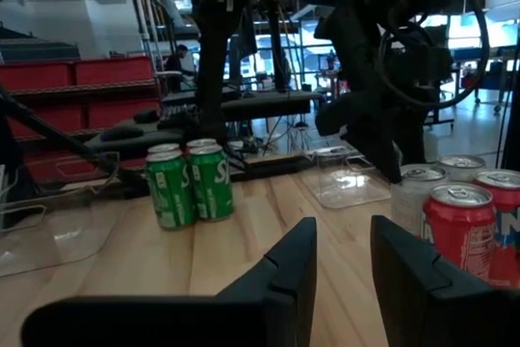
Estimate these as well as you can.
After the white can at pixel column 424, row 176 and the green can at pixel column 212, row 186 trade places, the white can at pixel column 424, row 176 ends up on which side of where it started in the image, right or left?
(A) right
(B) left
B
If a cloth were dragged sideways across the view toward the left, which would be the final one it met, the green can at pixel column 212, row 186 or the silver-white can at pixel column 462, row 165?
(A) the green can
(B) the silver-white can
A
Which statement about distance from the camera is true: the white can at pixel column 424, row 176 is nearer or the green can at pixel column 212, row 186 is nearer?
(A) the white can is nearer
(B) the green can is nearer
A
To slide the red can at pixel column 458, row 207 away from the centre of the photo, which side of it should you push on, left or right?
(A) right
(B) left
B
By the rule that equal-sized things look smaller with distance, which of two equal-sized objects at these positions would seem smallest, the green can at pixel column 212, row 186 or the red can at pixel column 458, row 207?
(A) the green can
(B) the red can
A
